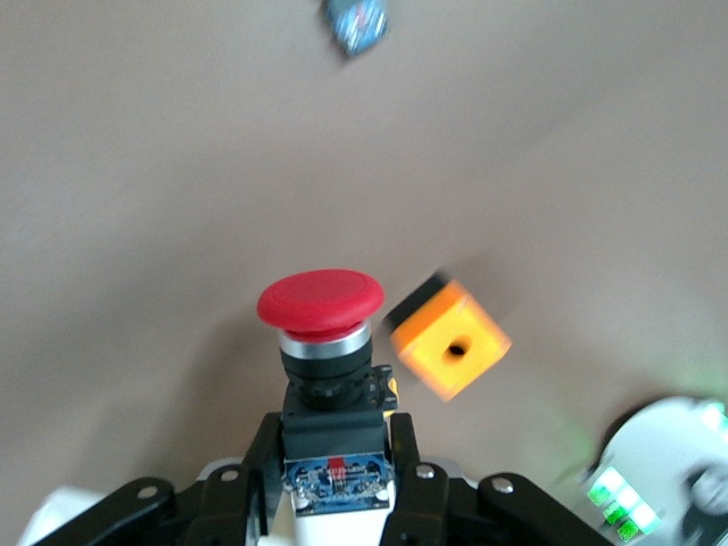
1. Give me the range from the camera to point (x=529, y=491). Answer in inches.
around 4 in
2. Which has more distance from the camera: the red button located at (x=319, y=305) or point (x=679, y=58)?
point (x=679, y=58)
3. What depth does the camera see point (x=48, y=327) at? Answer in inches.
around 15 in
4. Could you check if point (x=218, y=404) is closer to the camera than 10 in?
no
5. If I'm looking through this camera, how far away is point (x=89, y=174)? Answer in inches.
around 13 in
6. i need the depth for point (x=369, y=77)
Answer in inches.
around 14 in
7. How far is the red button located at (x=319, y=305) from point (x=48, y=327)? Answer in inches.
around 14 in
